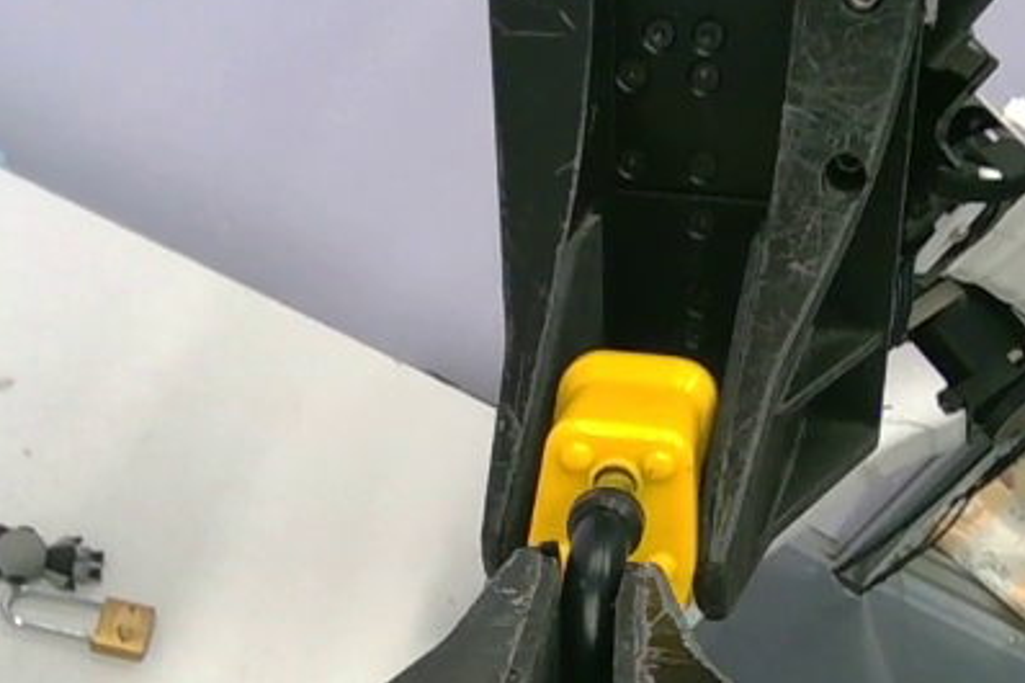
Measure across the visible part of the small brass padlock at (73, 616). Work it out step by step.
Physical size ≈ 7.7 cm
Opposite edges: (1, 599), (151, 636)
Size in pixels = √((151 − 1)² + (636 − 599)²) = 154 px
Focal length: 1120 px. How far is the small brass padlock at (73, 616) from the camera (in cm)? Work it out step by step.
Distance from the camera = focal length × physical size / size in pixels = 1120 × 7.7 / 154 = 56.0 cm
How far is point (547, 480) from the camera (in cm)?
16.9
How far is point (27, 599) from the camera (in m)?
0.578
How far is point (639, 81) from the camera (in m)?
0.225
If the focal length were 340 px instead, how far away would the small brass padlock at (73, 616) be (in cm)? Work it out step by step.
Distance from the camera = focal length × physical size / size in pixels = 340 × 7.7 / 154 = 17.0 cm
